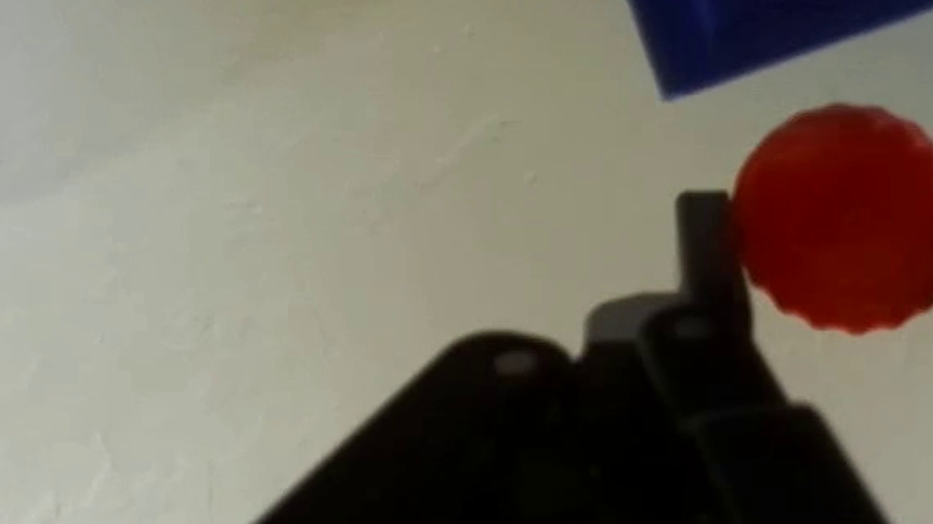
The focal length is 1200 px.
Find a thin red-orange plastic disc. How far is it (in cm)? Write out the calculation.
Pixel: (850, 208)
Edge pixels: (845, 105), (855, 330)
Size in the image = sqrt((855 - 845)^2 + (330 - 105)^2) = 225 px
Actual size: about 3.0 cm
Depth = focal length * actual size / size in the image = 1200 * 3.0 / 225 = 16.0 cm
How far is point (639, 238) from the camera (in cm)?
34.3
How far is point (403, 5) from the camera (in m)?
0.347
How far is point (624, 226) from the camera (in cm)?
34.3
